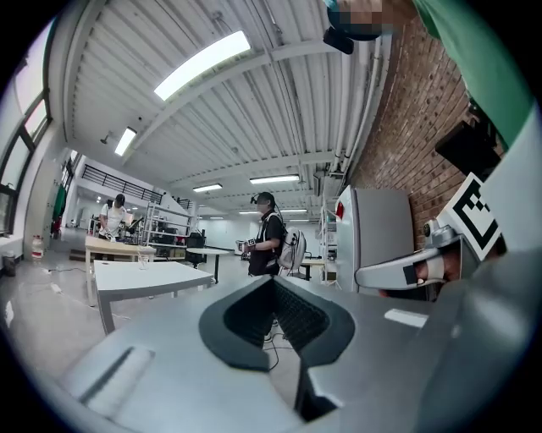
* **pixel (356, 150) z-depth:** 1.883 m.
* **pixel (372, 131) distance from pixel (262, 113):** 1.552 m.
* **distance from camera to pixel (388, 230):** 0.759 m.
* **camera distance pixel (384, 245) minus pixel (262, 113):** -0.850 m.
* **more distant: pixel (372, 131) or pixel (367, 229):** Pixel (372, 131).
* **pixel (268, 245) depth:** 1.145 m.
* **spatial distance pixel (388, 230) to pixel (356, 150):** 1.815 m.
